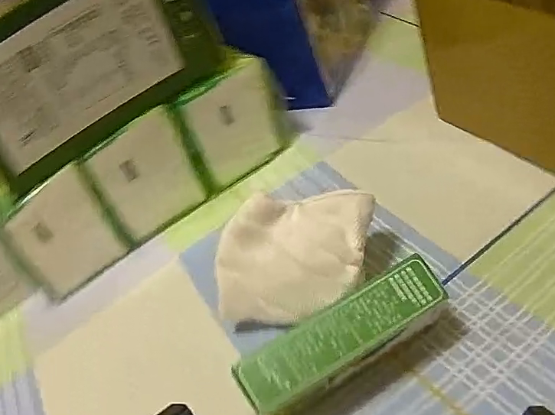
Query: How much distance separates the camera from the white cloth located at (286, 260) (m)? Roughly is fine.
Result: About 0.33 m.
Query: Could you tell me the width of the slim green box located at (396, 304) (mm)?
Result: About 34 mm.
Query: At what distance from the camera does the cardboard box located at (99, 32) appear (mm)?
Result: About 352 mm.
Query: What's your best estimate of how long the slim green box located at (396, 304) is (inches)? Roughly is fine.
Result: About 4 in.
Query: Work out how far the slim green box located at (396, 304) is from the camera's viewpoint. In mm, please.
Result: About 286 mm.
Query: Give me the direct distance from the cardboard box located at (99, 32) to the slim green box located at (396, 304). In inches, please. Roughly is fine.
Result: About 11 in.
